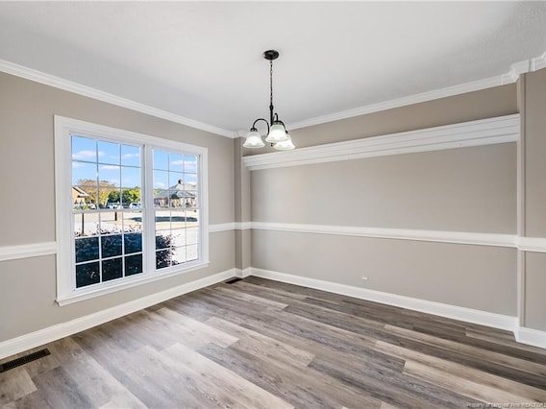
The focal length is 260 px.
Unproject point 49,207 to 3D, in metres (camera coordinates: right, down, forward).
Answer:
(-2.37, 0.04, 2.65)

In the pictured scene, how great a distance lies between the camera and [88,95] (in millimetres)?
2944

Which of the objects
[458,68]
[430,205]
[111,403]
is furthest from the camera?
[430,205]

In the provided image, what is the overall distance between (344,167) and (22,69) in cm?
392

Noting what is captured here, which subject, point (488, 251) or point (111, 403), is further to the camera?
point (488, 251)

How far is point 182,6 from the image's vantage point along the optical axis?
1789mm

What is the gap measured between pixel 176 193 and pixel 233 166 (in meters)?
1.30

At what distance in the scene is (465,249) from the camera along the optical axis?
10.4 ft

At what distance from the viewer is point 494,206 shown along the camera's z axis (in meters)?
3.02

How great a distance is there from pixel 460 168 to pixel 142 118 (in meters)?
4.11

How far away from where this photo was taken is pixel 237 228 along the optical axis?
4963 millimetres

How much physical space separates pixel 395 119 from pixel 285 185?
1.93m

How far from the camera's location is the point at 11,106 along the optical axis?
2409 millimetres

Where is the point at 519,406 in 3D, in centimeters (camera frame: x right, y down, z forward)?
(170, 140, 188)

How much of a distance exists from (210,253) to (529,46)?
4577 mm

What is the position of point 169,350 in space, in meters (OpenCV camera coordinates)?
(-1.01, 1.43, 2.49)

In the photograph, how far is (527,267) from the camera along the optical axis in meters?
2.71

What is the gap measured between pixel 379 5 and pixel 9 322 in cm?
416

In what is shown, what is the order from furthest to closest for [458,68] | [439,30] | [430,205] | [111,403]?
[430,205], [458,68], [439,30], [111,403]

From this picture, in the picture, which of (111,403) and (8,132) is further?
(8,132)

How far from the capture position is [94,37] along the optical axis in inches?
81.5

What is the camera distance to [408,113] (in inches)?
139
